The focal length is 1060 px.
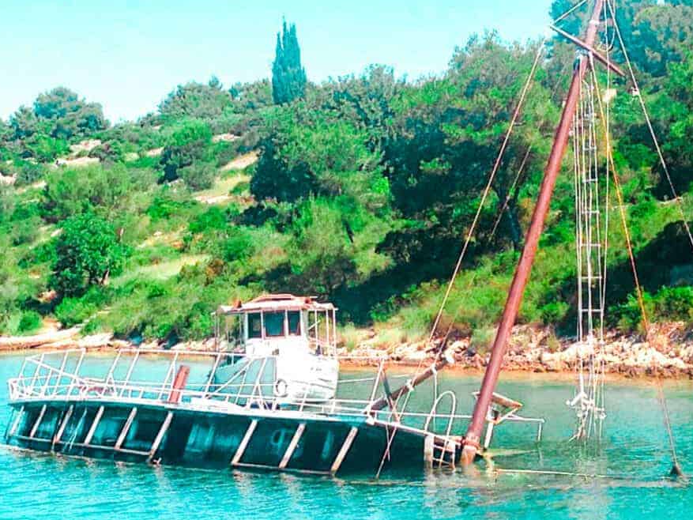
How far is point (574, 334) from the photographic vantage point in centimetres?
5589

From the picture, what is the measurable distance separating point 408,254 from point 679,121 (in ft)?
63.9

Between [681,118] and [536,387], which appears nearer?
[536,387]

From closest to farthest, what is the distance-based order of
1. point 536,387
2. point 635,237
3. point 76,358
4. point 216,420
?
point 216,420 → point 536,387 → point 635,237 → point 76,358

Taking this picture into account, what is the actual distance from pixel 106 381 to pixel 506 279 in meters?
32.2

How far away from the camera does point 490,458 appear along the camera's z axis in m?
32.9

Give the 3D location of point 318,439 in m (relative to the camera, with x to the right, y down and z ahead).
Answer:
(-0.84, 5.49, 32.27)

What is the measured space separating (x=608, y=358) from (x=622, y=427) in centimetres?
1468

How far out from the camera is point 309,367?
36.9m

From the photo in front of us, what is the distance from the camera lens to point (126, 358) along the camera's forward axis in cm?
7393

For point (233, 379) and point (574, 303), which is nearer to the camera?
point (233, 379)

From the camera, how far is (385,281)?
7129cm

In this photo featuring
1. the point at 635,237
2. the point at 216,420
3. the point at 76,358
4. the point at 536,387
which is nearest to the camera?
the point at 216,420

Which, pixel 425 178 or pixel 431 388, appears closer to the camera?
pixel 431 388

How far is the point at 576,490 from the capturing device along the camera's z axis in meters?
28.9

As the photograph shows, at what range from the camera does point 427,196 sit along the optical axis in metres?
70.0

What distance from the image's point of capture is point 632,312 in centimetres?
5369

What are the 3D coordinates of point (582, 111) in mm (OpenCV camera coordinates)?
(6676, -4209, 30103)

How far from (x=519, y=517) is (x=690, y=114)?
43557 mm

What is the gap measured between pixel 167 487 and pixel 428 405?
54.1 ft

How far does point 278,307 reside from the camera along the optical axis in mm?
37729

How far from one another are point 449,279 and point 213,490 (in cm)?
3880

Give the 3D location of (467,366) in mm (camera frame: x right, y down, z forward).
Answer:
(6597, 5802, 57870)
